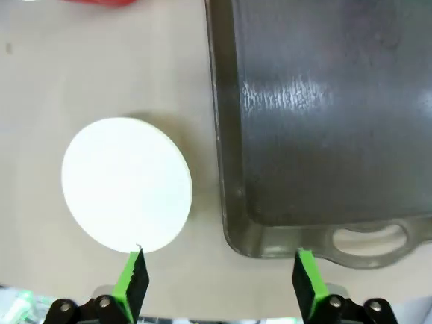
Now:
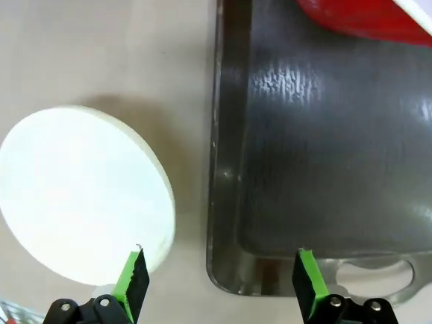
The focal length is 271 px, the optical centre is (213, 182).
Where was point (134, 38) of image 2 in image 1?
[156, 69]
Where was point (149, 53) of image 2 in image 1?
[168, 79]
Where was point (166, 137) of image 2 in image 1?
[186, 138]
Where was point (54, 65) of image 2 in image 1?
[97, 92]
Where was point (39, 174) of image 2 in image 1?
[96, 168]
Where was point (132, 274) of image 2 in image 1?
on the gripper
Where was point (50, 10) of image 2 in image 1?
[88, 51]
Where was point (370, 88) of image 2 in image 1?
[333, 82]
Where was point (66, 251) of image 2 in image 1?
[116, 227]
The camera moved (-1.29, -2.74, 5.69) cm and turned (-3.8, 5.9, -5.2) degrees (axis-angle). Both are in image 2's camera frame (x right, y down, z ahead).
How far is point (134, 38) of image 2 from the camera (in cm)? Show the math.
Same point in image 1: (156, 69)
Lens distortion: too large to triangulate
Estimated depth ≈ 13.9 cm
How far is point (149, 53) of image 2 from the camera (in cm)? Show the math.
Same point in image 1: (168, 79)
Lens distortion: too large to triangulate
Estimated depth ≈ 14.3 cm
